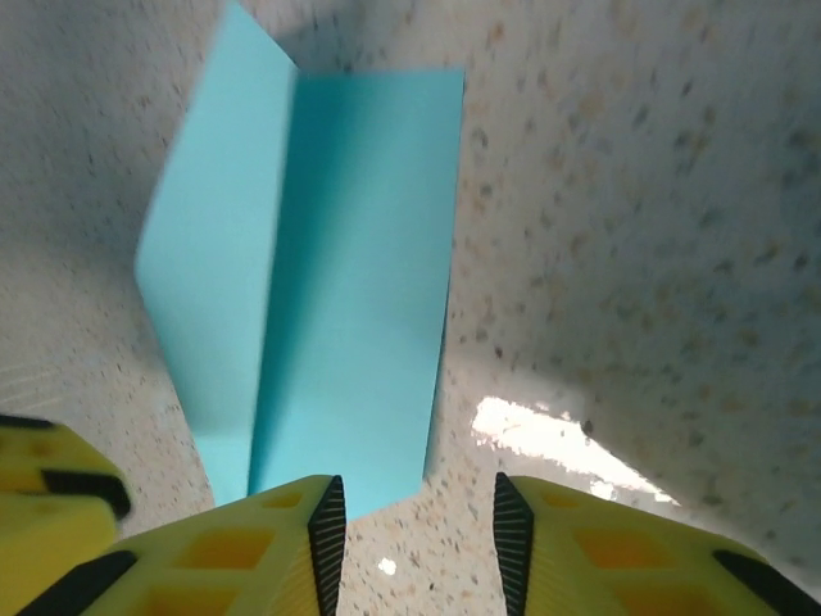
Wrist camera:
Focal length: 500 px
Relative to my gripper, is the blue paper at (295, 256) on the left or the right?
To bring the tool in line with the blue paper at (295, 256), nudge it left.
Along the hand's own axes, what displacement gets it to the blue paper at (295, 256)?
The TCP reaches the blue paper at (295, 256) after a tool-frame translation of 0.036 meters to the left, 0.022 meters up and 0.073 meters forward.
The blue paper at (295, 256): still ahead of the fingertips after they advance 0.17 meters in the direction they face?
no
